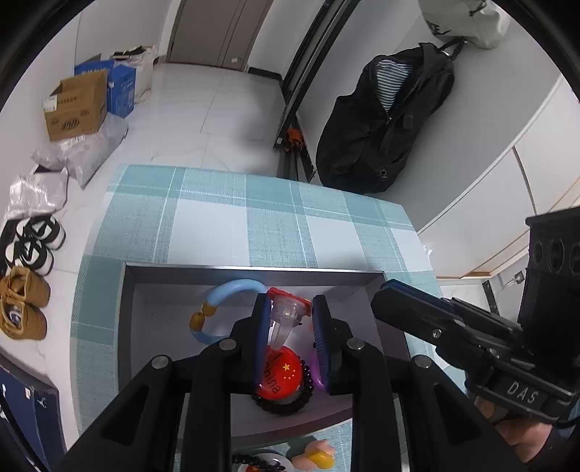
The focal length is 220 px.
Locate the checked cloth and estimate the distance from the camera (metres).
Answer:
(254, 218), 0.233 metres

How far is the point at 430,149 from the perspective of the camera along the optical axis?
413 mm

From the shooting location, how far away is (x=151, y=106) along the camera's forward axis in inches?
36.90

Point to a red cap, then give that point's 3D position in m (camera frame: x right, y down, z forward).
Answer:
(288, 310), at (0.000, 0.036, 0.126)

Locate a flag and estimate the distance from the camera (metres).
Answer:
[281, 378], 0.140 metres

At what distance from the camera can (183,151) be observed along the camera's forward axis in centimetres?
83.9

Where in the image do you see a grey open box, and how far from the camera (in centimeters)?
(131, 312), 10.3 centimeters

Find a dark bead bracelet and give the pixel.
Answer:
(286, 405)

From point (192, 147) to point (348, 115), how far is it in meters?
0.73

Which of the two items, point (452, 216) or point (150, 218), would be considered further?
point (452, 216)

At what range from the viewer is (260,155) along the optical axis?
100.3 centimetres

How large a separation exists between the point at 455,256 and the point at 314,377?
76.1 cm

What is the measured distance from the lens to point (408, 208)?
1.602 ft

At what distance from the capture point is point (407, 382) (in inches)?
2.41

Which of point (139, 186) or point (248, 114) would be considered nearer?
point (139, 186)

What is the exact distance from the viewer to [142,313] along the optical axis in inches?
5.07

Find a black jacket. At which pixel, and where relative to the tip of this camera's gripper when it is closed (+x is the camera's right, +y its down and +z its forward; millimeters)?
(384, 116), offset (202, -313, 254)

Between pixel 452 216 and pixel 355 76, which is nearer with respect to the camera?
pixel 452 216

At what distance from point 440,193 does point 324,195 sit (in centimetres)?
30.2

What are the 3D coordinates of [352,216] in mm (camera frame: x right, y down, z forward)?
(87, -42, 298)

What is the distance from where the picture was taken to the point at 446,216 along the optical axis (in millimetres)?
414

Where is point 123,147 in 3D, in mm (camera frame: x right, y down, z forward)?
(-736, -443, 717)

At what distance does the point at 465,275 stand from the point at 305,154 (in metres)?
1.09
